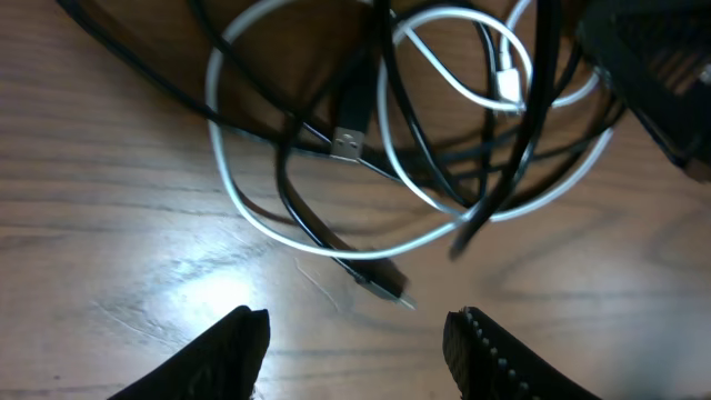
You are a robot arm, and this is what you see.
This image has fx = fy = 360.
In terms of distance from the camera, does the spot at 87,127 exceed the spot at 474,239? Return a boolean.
False
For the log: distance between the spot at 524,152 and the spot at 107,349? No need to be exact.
~22cm
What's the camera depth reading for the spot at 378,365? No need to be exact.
About 21cm from the camera.
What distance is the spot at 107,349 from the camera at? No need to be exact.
Around 16cm.
